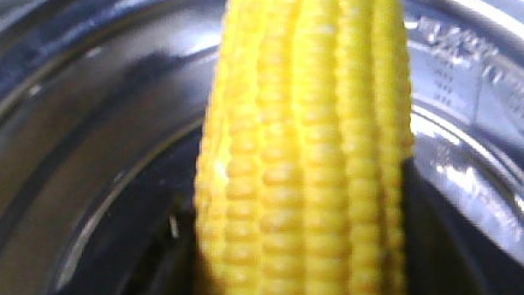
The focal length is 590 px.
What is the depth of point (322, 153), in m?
0.095
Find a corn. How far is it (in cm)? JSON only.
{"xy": [299, 289], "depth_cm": 8.5}
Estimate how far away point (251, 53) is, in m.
0.107
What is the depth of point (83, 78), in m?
0.214
